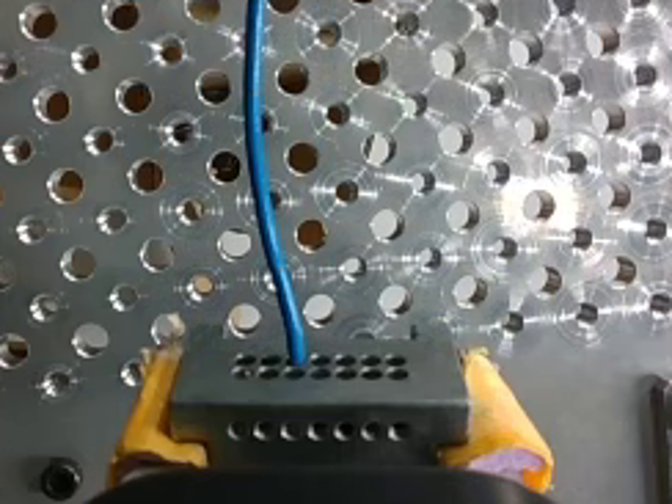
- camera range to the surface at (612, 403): 22.7 cm
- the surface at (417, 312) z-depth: 21.9 cm
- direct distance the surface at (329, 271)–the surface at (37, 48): 9.1 cm
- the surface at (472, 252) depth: 21.9 cm
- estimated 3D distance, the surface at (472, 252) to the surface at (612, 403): 5.7 cm
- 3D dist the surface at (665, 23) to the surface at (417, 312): 9.8 cm
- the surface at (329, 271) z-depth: 21.6 cm
